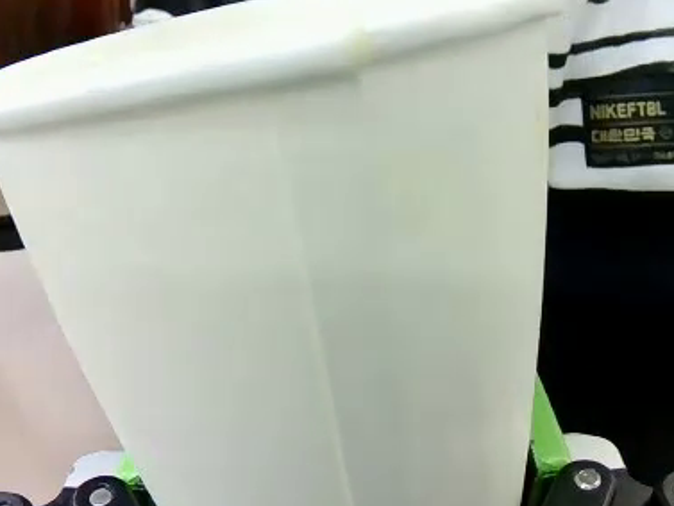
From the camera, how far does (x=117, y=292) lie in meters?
0.072

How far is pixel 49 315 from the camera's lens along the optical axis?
1.461ft

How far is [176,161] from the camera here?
61 millimetres

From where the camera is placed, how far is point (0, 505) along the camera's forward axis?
9.5 centimetres

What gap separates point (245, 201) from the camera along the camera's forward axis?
0.203 feet

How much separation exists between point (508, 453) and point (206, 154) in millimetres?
64

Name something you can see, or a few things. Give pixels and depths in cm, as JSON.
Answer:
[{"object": "cup", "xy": [286, 297], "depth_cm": 6.7}]

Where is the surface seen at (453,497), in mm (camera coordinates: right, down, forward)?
(17, 35, 88)

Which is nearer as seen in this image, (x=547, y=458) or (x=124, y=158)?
(x=124, y=158)

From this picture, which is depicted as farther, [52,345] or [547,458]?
[52,345]

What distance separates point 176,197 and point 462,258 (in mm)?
31

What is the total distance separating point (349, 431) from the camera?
0.077 meters

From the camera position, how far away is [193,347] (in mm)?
73

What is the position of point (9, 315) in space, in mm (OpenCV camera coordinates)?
(-254, 51, 463)

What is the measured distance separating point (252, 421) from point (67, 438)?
0.891ft

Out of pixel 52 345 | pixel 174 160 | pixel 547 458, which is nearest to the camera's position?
pixel 174 160

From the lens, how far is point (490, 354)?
0.263ft
